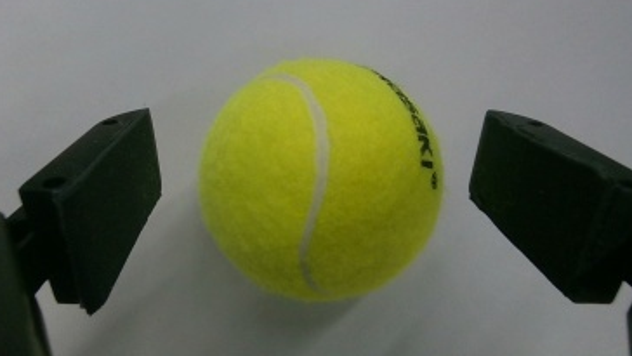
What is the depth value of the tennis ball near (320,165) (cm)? about 7.7 cm
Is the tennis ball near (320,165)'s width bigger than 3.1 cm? yes
